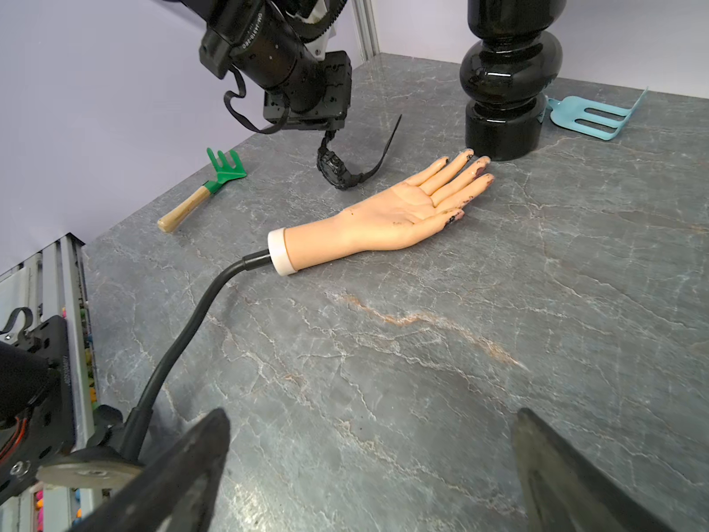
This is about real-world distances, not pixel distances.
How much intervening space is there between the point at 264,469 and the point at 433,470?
12.7 centimetres

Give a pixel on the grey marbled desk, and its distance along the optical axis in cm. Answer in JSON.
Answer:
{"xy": [584, 299], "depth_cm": 23.8}

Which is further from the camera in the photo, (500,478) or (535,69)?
(535,69)

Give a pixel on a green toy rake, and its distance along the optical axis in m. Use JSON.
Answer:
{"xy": [222, 177], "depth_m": 0.508}

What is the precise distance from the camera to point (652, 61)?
352mm

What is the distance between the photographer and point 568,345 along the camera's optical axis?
0.730 feet

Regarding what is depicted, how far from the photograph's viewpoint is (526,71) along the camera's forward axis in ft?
0.96

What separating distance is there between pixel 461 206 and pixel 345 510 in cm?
26.8

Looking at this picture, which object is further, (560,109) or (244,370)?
(560,109)

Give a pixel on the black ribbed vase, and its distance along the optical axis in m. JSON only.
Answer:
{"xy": [505, 91], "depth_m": 0.304}

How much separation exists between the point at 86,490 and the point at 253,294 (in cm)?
19.9

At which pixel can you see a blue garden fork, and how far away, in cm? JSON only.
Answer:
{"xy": [593, 117], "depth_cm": 35.5}

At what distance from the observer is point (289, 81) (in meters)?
0.26

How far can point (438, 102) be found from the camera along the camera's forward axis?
1.585 ft

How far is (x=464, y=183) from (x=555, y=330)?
164 mm

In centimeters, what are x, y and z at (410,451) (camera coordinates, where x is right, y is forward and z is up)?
(4.0, 21.3, -12.2)

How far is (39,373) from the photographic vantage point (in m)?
0.32

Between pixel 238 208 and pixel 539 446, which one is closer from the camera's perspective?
pixel 539 446

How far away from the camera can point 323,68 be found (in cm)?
29.5

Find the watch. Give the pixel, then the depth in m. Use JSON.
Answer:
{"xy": [336, 170], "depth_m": 0.370}

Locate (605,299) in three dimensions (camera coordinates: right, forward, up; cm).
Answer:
(20.5, 23.4, -2.5)

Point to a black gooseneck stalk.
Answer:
(184,332)

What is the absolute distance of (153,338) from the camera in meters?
0.34
